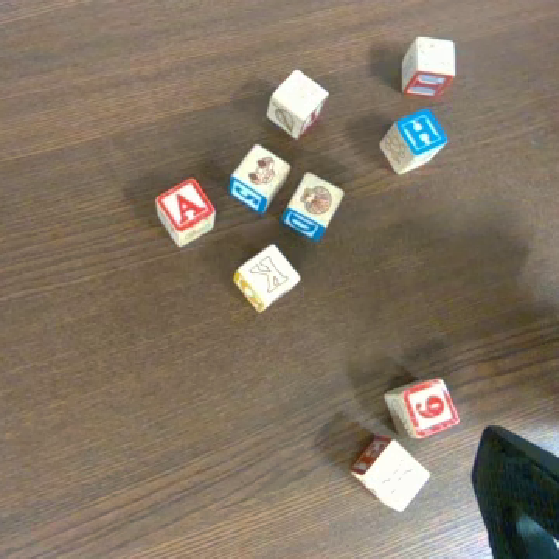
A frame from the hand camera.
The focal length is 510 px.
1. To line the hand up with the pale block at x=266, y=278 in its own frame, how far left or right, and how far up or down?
0.9 inches right, 2.8 inches down
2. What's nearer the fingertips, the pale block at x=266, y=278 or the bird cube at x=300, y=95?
pale block
